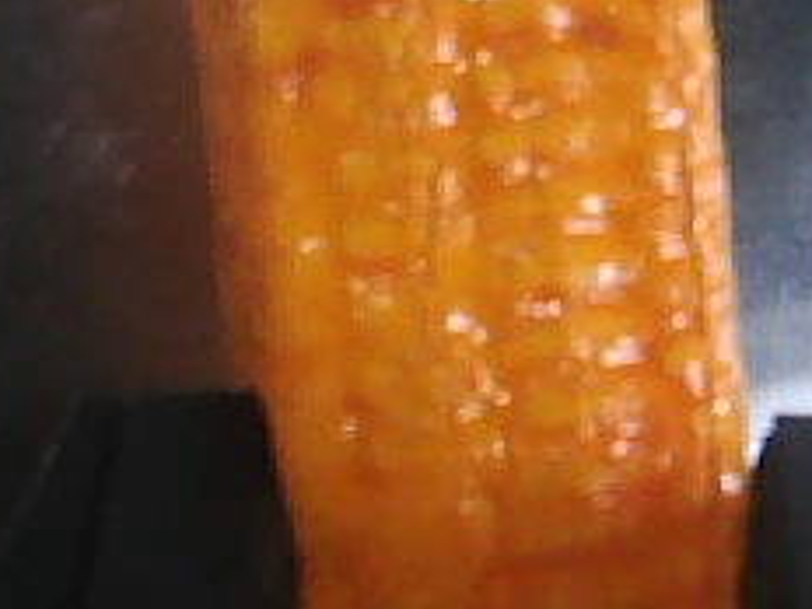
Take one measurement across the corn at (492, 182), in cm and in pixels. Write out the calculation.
Real size ≈ 3.1 cm
Edges: (218, 214), (722, 156)
Apparent size = √((722 − 218)² + (214 − 156)²) = 507 px
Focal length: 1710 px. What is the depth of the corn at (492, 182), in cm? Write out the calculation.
Depth = focal length × real size ÷ apparent size = 1710 × 3.1 ÷ 507 = 10.5 cm
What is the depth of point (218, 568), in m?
0.094
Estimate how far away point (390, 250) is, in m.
0.099
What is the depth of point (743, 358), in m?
0.173
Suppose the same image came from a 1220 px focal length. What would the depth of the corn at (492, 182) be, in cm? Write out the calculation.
Depth = focal length × real size ÷ apparent size = 1220 × 3.1 ÷ 507 = 7.5 cm
